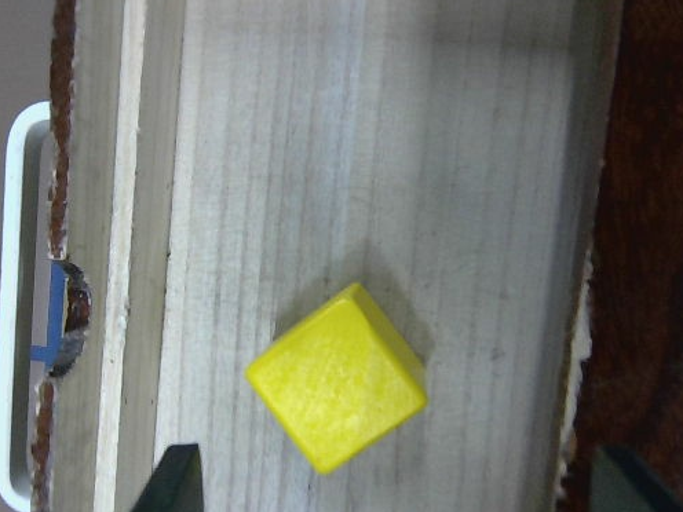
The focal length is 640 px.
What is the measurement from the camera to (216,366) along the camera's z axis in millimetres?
278

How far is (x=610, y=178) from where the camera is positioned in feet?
0.577

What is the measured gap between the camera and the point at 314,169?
26.7cm

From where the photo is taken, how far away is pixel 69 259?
0.694 feet

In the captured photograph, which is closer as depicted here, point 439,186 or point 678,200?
point 678,200

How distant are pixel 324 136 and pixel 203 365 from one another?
4.35 inches

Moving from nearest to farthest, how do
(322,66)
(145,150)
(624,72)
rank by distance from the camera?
(624,72) < (145,150) < (322,66)

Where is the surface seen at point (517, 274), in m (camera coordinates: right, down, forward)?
(0.072, 0.008, 0.266)

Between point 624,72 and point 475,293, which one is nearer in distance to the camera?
point 624,72

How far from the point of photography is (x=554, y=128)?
0.852 feet

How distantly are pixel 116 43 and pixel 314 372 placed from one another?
0.442 ft

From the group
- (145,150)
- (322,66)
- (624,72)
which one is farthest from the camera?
(322,66)

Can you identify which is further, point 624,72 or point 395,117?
point 395,117

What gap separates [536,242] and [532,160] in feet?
0.111

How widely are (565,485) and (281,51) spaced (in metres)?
0.191

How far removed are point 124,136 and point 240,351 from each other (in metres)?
0.101

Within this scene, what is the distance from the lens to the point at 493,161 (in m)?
0.262

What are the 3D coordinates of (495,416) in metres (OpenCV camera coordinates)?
(0.065, 0.068, 0.272)

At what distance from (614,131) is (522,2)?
0.106m

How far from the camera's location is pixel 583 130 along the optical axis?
0.850 feet

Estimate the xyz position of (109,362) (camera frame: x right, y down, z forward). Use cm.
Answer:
(-8.7, 4.0, 24.2)

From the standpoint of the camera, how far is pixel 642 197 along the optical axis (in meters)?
0.176

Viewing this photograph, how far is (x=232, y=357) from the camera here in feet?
0.909
